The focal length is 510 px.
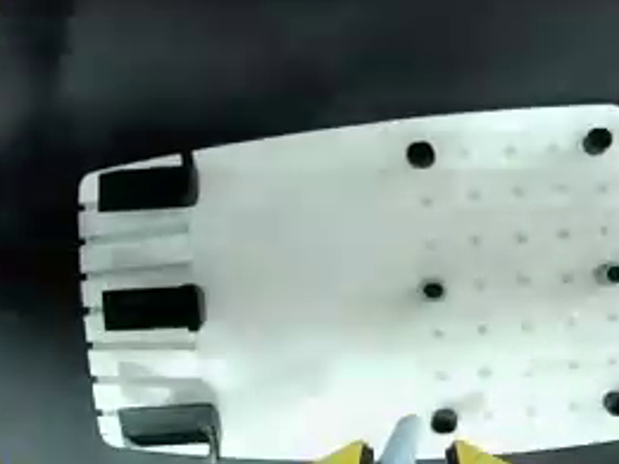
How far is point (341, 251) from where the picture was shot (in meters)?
0.231

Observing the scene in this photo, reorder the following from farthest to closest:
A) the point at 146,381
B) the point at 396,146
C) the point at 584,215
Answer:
the point at 146,381 → the point at 396,146 → the point at 584,215

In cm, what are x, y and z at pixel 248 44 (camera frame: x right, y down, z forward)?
(-3.7, -10.3, 26.4)

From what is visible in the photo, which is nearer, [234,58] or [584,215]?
[584,215]

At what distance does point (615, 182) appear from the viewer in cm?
19.6

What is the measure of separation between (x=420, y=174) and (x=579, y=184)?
7.3 cm

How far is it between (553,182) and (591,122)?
0.115 feet

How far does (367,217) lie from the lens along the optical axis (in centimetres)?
22.9

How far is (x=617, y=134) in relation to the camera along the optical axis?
197 mm

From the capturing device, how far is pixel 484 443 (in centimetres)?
20.5

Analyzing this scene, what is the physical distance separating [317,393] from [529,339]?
0.332ft

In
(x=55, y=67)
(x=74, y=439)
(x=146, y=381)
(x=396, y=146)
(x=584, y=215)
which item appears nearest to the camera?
(x=584, y=215)

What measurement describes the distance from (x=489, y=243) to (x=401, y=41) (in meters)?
0.110

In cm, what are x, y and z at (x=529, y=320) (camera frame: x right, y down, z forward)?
(9.5, 3.9, 20.3)

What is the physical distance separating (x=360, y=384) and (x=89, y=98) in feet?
0.789

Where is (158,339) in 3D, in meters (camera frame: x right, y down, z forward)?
(-0.083, 0.055, 0.258)

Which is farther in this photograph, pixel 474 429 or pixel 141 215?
pixel 141 215

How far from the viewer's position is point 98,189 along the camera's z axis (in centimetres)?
24.8

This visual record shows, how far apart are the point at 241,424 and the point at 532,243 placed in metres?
0.166

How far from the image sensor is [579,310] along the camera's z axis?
0.645 feet

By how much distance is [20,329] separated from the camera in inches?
11.96

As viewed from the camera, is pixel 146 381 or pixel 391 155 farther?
pixel 146 381

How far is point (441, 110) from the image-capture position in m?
0.228
